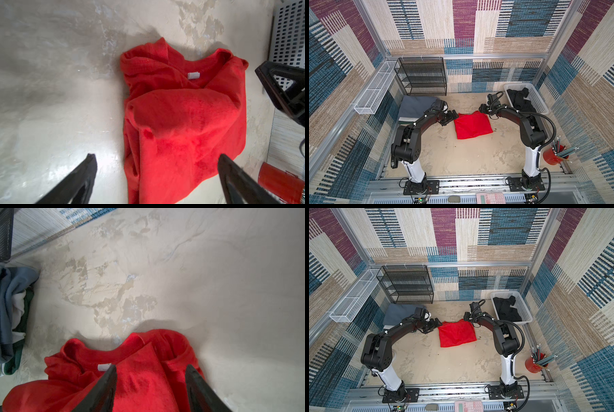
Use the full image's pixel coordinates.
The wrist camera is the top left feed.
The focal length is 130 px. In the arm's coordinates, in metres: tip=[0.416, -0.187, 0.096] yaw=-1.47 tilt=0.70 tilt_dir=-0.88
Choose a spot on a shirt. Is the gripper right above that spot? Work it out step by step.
Shirt: pixel (179, 123)
Going straight down, the gripper lands at: (118, 123)
Offset right in the image ≈ 0.038 m
Offset up in the image ≈ 0.012 m
Image right, in the arm's axes = (cos(yaw), sin(yaw)) = (cos(-1.47), sin(-1.47)) = (0.101, -0.995)
Image up, in the arm's axes = (-sin(yaw), cos(yaw)) = (0.995, 0.101)
Move = offset right · image right + offset up · image up = 0.038 · (0.101, -0.995) + 0.012 · (0.995, 0.101) = (0.016, -0.037) m
Target = tip + move = (0.416, -0.187) + (0.016, -0.037) = (0.432, -0.224) m
Distance to move = √(0.016² + (-0.037)²) = 0.040 m
Lined up (within 0.02 m)? 0.040 ≥ 0.02, so no
